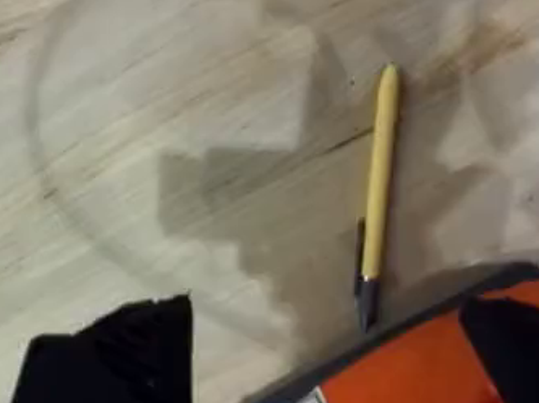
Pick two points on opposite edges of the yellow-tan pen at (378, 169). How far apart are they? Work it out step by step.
True size ~ 14.6 cm
Edge pixels: (363, 329), (389, 65)
Size in pixels = sqrt((389 - 363)**2 + (329 - 65)**2) = 265 px
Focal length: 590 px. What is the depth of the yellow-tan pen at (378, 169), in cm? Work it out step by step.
Distance = focal length * true size / size in pixels = 590 * 14.6 / 265 = 32.5 cm
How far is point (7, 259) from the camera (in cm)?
36.2
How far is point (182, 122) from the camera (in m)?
0.328
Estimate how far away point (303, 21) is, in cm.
30.8
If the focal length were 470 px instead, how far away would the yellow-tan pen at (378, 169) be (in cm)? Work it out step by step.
Distance = focal length * true size / size in pixels = 470 * 14.6 / 265 = 25.9 cm
